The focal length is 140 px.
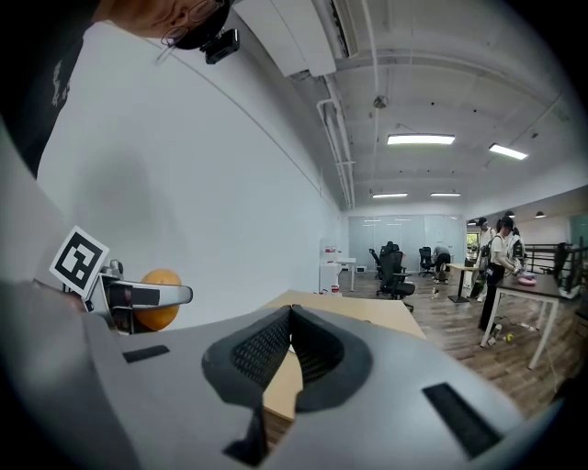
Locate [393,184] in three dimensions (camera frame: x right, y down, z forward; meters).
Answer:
(3.527, -1.773, 4.156)

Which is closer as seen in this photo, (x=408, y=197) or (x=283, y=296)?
(x=283, y=296)

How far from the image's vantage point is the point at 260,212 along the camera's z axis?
0.926 metres

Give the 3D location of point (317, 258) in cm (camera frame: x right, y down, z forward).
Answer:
(36.7, 37.5, 216.1)

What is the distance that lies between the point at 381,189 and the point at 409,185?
104.8 cm

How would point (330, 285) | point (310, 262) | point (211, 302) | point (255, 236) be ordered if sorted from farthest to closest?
1. point (330, 285)
2. point (310, 262)
3. point (255, 236)
4. point (211, 302)

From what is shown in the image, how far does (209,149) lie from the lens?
541 millimetres

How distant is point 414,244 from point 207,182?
5767 mm

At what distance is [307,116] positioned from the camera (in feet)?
5.877

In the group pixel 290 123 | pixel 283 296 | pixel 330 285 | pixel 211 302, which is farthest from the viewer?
pixel 330 285

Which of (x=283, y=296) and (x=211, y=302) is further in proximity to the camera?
(x=283, y=296)

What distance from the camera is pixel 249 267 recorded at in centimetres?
82.1

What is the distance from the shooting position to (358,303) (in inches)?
36.74

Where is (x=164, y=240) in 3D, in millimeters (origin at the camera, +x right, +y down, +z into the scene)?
(-471, 19, 398)

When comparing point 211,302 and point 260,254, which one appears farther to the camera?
point 260,254

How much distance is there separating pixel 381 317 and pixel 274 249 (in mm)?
881

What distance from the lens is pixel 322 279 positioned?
7.290 feet

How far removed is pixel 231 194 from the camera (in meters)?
0.697

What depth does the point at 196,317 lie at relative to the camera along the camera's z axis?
1.578 ft

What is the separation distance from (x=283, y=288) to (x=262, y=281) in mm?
330

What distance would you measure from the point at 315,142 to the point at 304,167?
1.002 meters

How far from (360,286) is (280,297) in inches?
120.55

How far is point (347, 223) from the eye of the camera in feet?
16.351
